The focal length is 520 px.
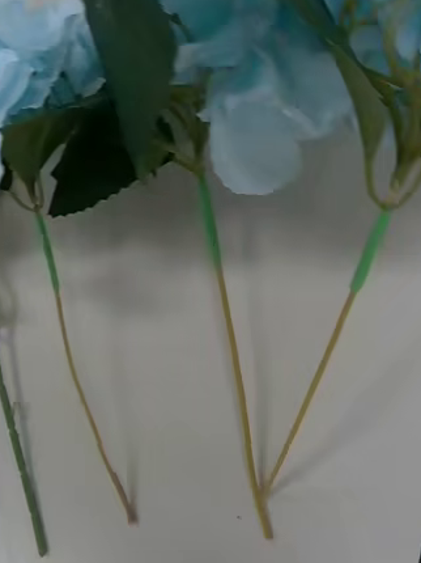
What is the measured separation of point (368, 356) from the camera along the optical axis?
248 mm

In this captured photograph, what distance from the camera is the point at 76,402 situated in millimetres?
340

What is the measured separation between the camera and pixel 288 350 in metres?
0.267

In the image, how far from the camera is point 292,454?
0.891ft

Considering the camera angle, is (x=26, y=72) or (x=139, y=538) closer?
(x=26, y=72)

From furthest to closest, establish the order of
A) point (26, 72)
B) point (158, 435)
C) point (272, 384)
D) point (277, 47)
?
point (158, 435), point (272, 384), point (26, 72), point (277, 47)

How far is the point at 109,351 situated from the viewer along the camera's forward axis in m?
0.322

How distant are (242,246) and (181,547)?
188 millimetres

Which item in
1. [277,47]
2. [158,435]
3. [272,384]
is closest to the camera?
[277,47]

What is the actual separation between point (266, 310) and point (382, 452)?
3.45 inches

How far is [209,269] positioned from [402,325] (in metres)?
0.102

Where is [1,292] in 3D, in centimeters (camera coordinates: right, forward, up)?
(-15.1, 36.4, -0.8)

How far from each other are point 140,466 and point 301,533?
104mm

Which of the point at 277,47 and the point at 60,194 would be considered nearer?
the point at 277,47

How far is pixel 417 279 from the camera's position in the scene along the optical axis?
0.770ft

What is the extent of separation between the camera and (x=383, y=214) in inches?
9.21

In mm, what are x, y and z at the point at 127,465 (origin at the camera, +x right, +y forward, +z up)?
(-53, 324, -117)

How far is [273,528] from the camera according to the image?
28.1 cm

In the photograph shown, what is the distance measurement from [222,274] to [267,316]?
3.3 cm

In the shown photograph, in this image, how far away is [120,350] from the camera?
0.318 meters

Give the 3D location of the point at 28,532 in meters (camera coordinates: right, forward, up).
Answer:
(-0.136, 0.377, -0.188)

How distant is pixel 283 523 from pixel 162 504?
7.8 cm

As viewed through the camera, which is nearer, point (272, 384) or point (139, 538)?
point (272, 384)
